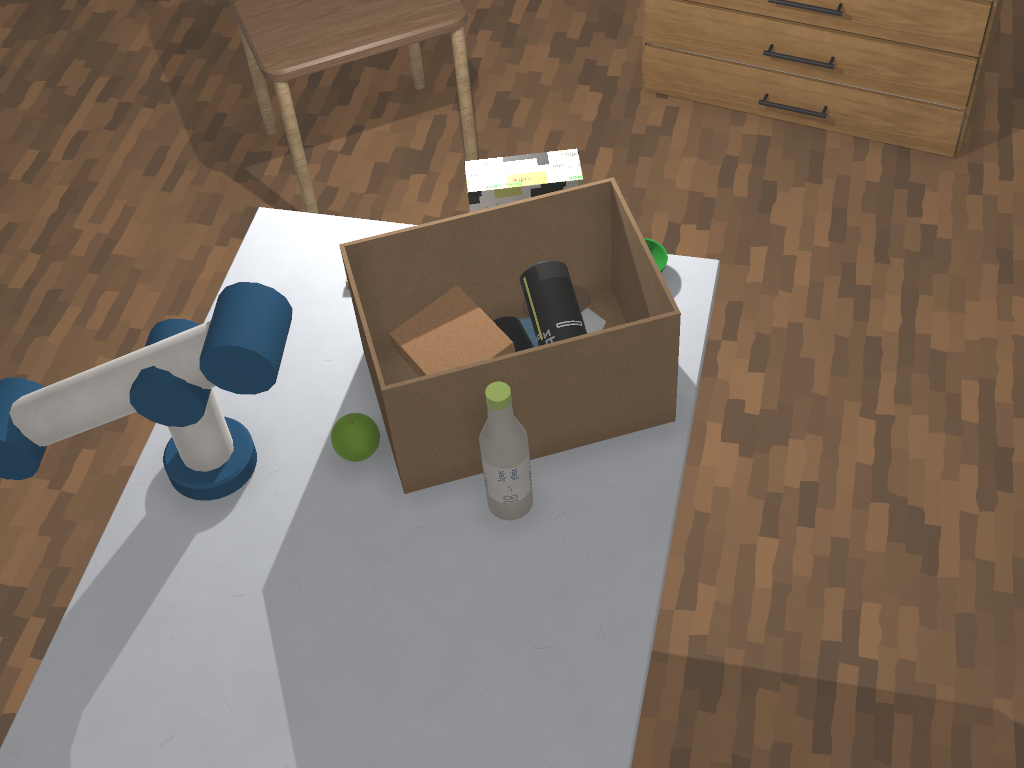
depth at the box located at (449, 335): 5.9 feet
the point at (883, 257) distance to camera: 9.6 feet
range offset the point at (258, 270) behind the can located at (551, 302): 1.0 feet
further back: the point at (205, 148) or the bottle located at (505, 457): The point at (205, 148)
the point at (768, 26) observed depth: 9.9 feet
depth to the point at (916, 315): 9.2 feet
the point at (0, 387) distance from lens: 5.9 feet
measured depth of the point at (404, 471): 5.8 feet
